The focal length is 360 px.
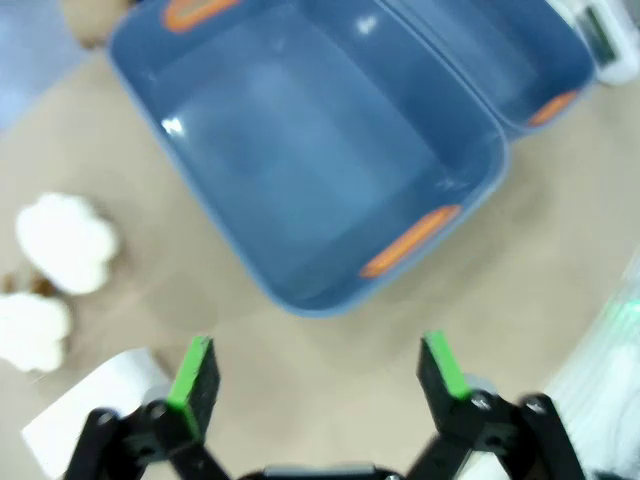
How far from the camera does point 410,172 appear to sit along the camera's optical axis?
0.320 m

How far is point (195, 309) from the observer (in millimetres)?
285

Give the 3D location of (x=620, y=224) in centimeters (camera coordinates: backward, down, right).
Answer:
(-35.4, -2.7, 39.1)

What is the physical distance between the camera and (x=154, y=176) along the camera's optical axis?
29.7cm

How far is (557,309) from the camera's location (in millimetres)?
327

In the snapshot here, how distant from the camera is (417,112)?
0.302 metres

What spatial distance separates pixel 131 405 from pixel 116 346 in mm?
86

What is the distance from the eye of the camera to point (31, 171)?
28.3cm

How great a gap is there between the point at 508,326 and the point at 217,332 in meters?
0.271

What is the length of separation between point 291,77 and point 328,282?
0.196 metres

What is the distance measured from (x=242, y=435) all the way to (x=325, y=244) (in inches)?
7.04

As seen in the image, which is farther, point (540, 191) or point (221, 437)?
point (540, 191)

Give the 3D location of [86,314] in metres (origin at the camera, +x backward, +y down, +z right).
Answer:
(-0.271, 0.061, -0.207)

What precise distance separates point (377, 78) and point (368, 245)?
0.526 ft

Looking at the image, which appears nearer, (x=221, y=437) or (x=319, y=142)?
(x=221, y=437)

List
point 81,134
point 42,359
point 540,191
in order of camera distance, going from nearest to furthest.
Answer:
point 42,359
point 81,134
point 540,191

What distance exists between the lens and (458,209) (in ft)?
0.757

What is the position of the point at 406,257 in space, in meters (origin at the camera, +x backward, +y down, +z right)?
(-0.217, 0.007, 0.053)

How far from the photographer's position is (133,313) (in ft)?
0.911

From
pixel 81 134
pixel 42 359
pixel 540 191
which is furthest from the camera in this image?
pixel 540 191

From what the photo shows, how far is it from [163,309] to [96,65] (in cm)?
27.5

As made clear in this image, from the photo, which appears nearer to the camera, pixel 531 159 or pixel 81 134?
pixel 81 134

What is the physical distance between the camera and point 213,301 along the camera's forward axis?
0.288 meters
